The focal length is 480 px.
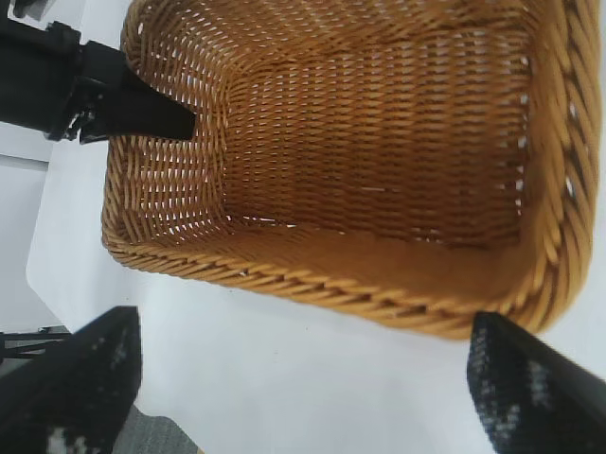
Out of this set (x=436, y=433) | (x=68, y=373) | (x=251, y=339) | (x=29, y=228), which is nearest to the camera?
(x=68, y=373)

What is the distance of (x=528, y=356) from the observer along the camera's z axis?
9.5 cm

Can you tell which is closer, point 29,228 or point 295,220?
point 295,220

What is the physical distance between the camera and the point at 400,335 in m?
0.308

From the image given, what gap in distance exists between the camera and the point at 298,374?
361 mm

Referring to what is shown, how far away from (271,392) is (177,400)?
119 mm

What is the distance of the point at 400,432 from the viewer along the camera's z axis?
30.1cm

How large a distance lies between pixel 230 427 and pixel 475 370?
13.00 inches

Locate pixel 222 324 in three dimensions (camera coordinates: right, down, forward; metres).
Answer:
(-0.072, 0.094, 0.419)

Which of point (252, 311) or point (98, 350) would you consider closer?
point (98, 350)

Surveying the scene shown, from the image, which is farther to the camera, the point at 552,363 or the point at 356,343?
the point at 356,343

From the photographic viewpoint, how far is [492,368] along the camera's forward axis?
108mm

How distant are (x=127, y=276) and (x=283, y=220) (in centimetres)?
24.3

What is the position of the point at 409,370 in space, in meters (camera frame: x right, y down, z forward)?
(0.064, 0.095, 0.301)

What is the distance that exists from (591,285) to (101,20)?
2.009 feet

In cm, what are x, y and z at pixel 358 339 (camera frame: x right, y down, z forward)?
(3.6, 8.4, 33.0)

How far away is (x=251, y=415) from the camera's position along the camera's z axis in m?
0.387

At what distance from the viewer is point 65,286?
603mm

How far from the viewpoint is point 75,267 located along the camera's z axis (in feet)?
1.943

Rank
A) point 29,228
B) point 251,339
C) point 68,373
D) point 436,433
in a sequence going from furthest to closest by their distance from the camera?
1. point 29,228
2. point 251,339
3. point 436,433
4. point 68,373

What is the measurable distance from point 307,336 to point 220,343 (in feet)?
0.325

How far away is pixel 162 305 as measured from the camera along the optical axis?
476mm

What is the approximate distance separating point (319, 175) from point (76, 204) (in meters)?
0.395
